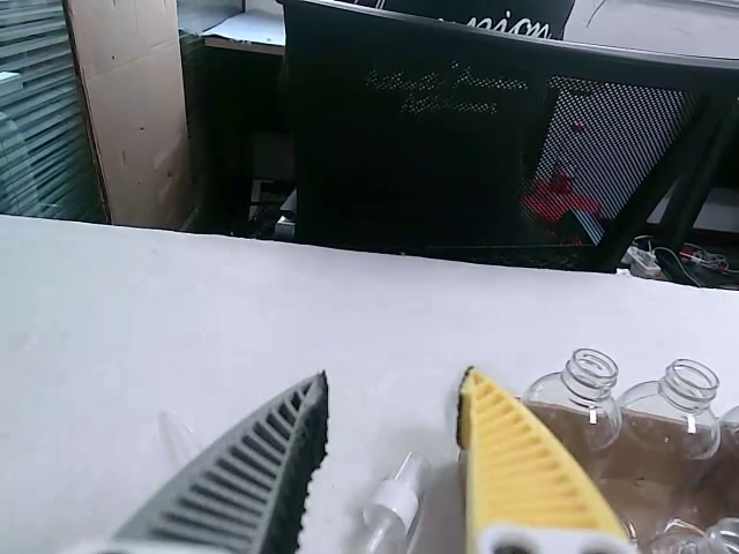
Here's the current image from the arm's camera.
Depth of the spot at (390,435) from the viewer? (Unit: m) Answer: I'd estimate 0.312 meters.
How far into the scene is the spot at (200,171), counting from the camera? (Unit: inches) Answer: Close to 60.7 inches.
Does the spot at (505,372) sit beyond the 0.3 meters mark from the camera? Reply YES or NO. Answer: YES
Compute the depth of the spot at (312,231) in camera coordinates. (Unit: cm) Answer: Estimated at 72.7 centimeters.
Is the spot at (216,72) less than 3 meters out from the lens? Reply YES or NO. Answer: YES
